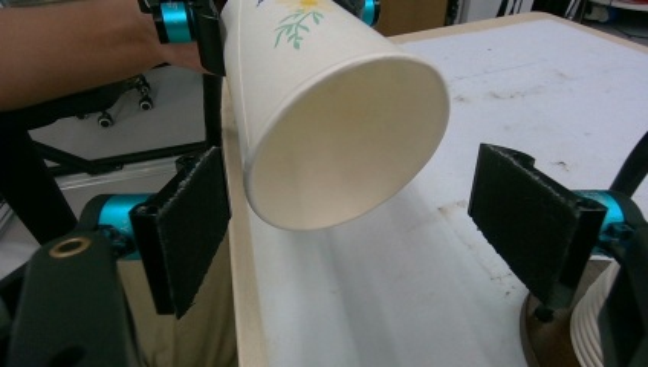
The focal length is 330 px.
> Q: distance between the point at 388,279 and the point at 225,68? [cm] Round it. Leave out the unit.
15
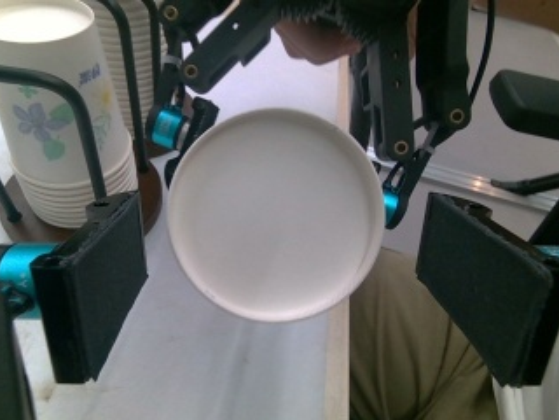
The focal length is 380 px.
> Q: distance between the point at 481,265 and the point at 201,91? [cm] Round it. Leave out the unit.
11
